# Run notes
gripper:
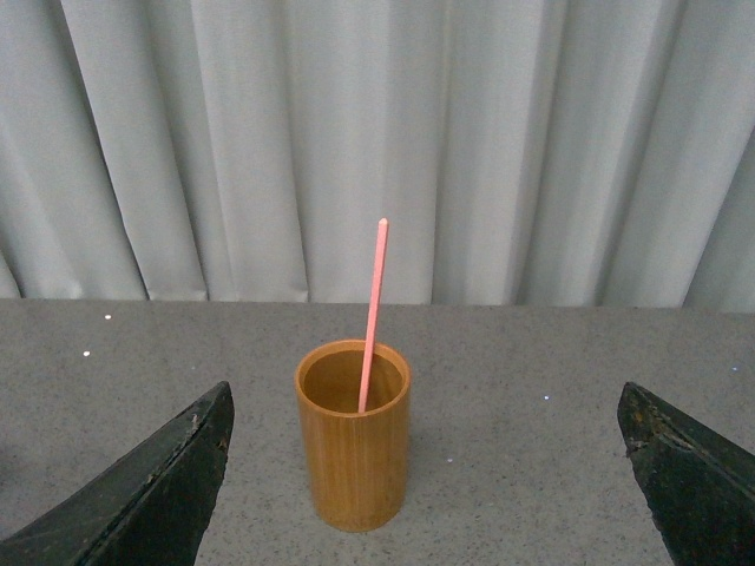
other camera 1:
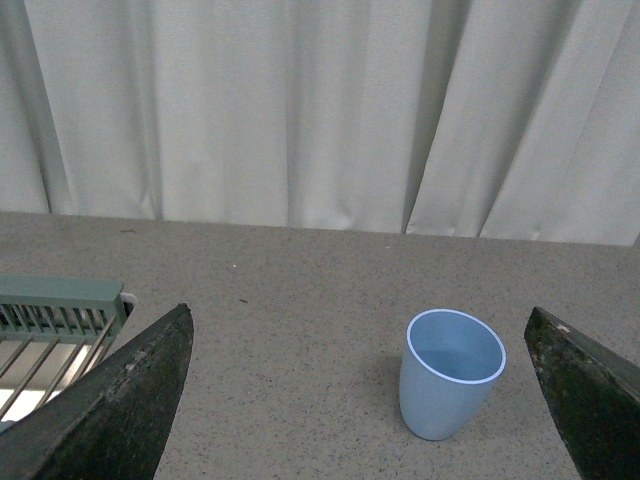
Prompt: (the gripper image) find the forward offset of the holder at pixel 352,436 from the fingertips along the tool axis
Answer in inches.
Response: Roughly 5.7 in.

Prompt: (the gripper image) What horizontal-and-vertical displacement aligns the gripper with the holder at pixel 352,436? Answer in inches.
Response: Translate 1.0 in to the left and 6.8 in down.

